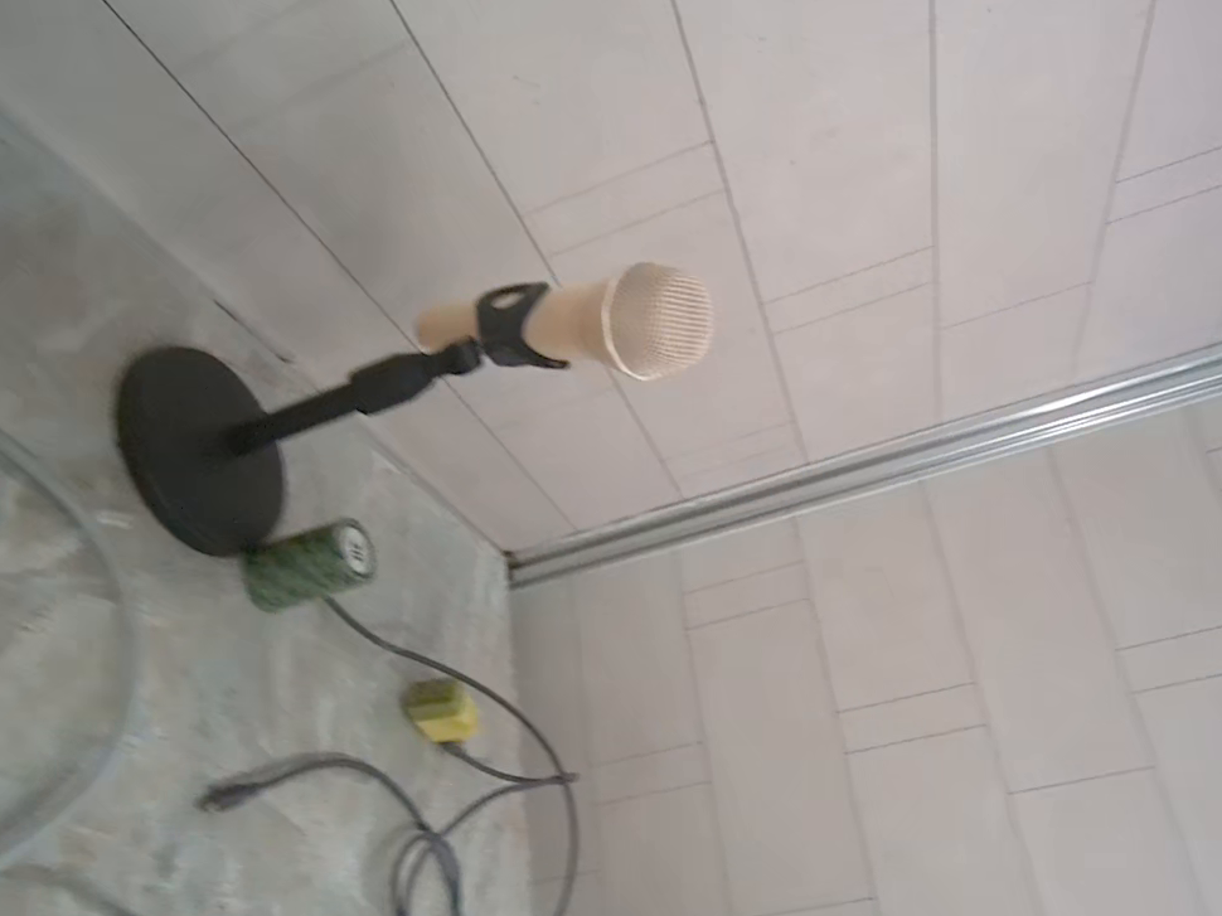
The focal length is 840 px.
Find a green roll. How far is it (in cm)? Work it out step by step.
Position in the image: (324, 561)
Opposite edges: (246, 585), (371, 545)
Size in the image = √((371 - 246)² + (585 - 545)²) = 131 px
True size ≈ 7.5 cm
Depth = focal length · true size / size in the image = 840 · 7.5 / 131 = 48.1 cm
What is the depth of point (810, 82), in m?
0.477
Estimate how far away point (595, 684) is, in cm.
87.4
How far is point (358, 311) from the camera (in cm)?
58.1
